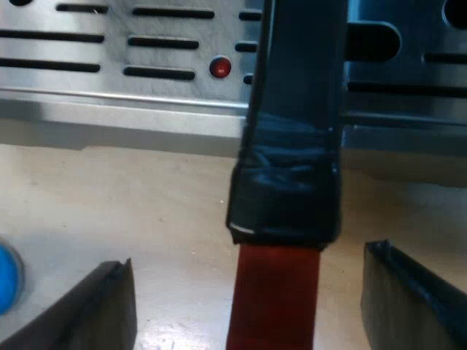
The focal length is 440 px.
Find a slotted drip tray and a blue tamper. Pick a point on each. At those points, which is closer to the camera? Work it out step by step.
Slotted drip tray: pixel (182, 25), depth ~ 22.6 cm
Blue tamper: pixel (6, 281), depth ~ 26.7 cm
Compare the depths: 22.6 < 26.7
Closer: slotted drip tray
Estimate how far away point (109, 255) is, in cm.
27.6
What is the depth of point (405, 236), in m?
0.257
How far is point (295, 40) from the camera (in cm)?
11.1
